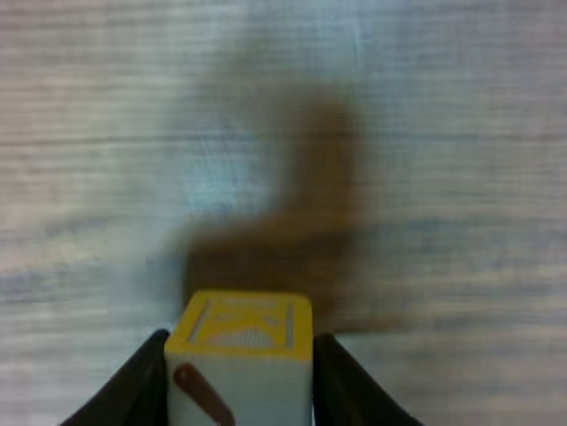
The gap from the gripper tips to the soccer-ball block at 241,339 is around 1.5 cm.
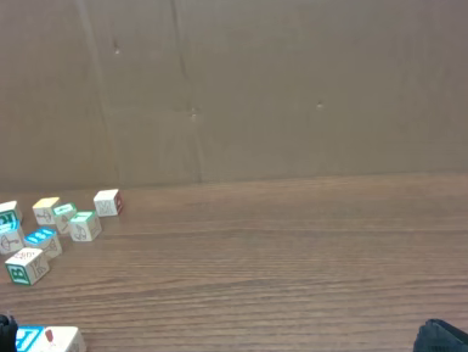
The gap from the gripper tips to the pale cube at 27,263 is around 41.4 cm.
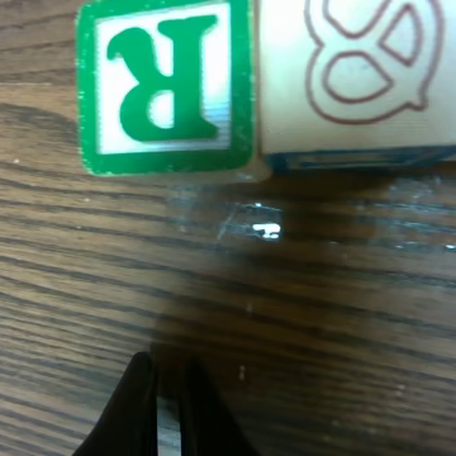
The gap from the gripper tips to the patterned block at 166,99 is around 6.2 cm.
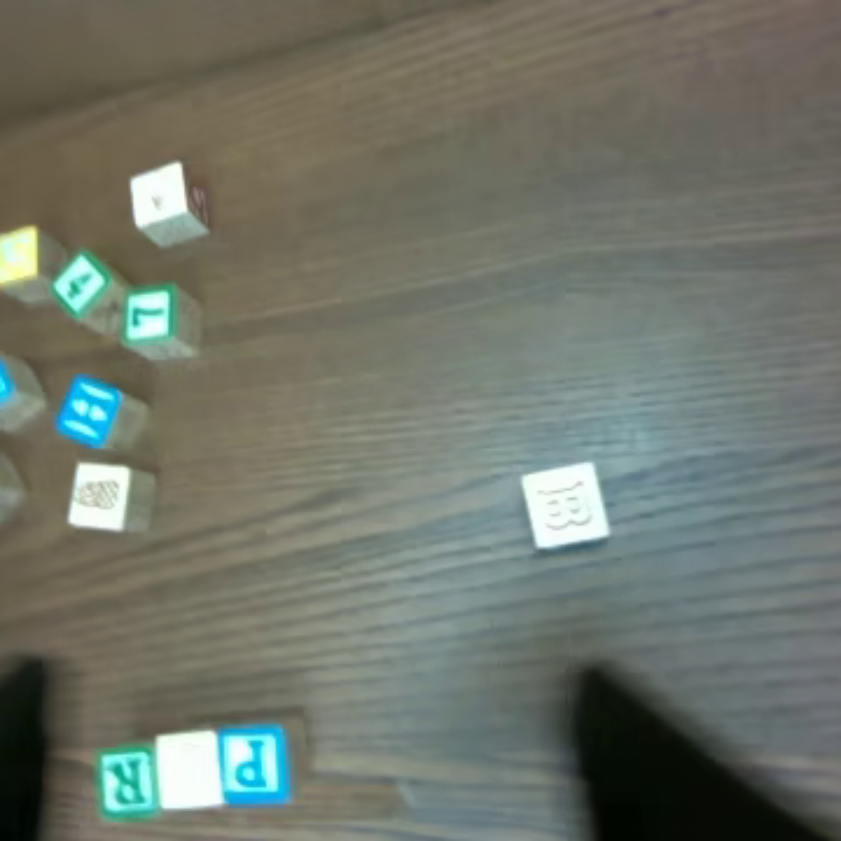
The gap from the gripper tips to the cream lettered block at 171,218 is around 34.4 cm.
